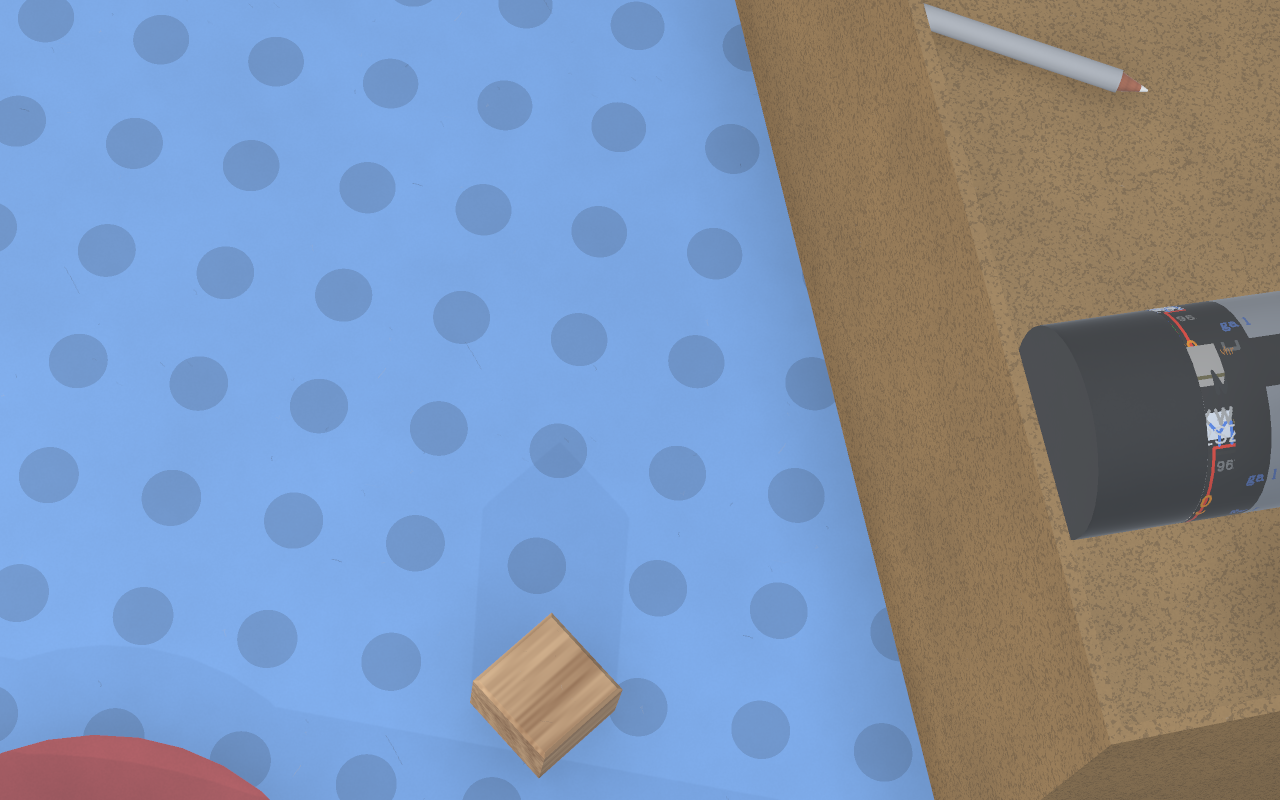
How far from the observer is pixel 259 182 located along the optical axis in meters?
1.006

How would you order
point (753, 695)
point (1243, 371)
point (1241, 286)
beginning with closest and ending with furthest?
point (1243, 371) < point (753, 695) < point (1241, 286)

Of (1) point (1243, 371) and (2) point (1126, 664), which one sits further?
(2) point (1126, 664)

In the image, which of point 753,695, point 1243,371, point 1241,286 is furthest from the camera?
point 1241,286

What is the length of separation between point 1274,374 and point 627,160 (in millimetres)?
276

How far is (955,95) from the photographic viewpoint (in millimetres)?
1044

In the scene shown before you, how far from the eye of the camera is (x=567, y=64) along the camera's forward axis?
1036mm

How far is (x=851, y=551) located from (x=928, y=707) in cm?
7.3

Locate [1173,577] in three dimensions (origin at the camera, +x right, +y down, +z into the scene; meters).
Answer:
(0.203, 0.067, 0.984)

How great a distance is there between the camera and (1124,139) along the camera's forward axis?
41.11 inches

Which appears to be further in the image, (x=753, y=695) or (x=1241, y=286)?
(x=1241, y=286)

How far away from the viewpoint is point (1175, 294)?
3.358ft

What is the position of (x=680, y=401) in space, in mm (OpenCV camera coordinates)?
(16, 1, 992)

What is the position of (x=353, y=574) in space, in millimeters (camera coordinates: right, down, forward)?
(-106, 64, 958)

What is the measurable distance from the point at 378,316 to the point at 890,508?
210 mm

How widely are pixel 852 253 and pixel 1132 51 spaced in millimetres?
198

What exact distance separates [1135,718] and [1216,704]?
0.032 m

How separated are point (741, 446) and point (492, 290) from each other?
0.114 m

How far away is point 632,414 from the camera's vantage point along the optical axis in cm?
98.9

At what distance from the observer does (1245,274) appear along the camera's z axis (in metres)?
1.029

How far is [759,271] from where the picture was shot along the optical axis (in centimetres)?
101.3

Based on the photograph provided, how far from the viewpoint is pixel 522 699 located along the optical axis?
0.910 m
